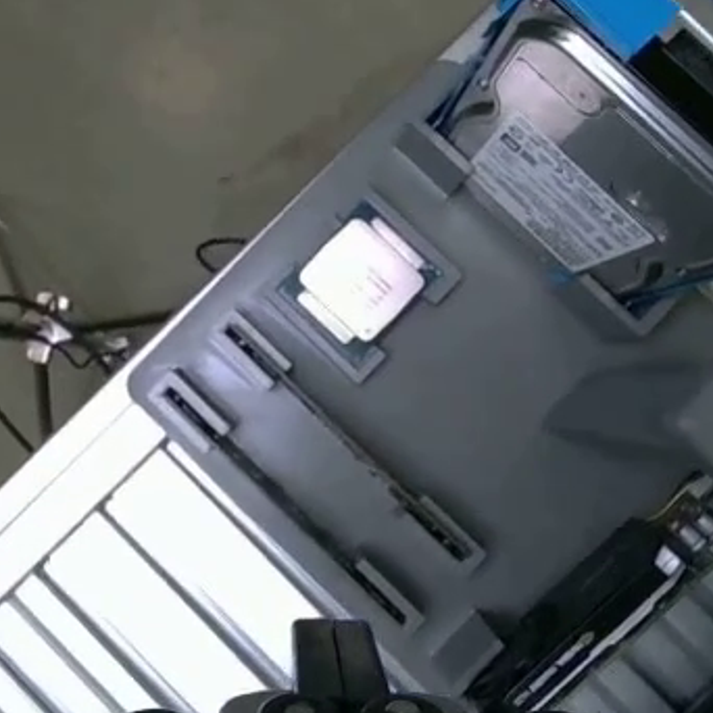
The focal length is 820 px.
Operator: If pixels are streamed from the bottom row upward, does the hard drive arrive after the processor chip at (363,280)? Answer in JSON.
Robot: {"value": "yes"}
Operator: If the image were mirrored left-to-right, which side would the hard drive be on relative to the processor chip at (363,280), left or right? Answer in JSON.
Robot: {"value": "left"}
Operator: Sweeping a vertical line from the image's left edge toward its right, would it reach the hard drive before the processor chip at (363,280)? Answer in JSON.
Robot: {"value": "no"}
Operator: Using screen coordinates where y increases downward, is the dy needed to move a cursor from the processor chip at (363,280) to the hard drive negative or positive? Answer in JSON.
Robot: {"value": "negative"}
